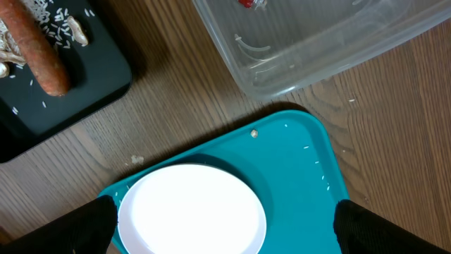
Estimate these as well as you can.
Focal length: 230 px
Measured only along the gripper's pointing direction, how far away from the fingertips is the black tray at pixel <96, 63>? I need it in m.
Approximately 0.173 m.
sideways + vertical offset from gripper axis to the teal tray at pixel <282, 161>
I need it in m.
0.070 m right and 0.090 m down.
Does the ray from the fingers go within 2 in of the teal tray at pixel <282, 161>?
No.
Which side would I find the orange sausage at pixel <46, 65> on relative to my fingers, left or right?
Left.
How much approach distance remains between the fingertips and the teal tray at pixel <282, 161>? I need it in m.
Approximately 0.166 m.
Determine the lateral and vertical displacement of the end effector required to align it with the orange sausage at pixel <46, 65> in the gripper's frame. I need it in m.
0.172 m left and 0.030 m up.
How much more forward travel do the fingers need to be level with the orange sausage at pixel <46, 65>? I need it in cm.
Approximately 14.8 cm.
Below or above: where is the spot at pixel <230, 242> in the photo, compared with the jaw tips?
Below.
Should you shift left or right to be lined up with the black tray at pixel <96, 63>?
Left.
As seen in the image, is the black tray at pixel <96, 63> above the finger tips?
Yes.
